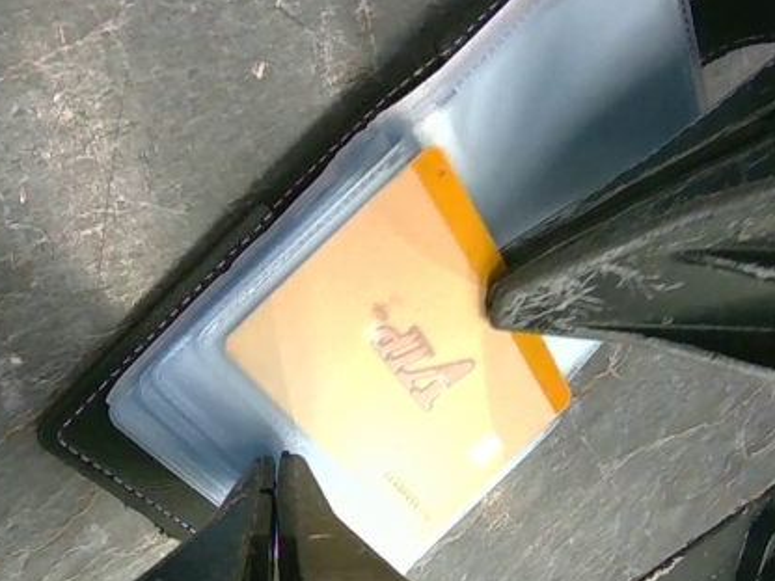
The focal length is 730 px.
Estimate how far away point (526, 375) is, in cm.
17.4
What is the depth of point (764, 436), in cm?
30.2
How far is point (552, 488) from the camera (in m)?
0.229
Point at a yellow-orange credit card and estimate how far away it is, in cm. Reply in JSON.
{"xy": [377, 351], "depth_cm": 15.0}
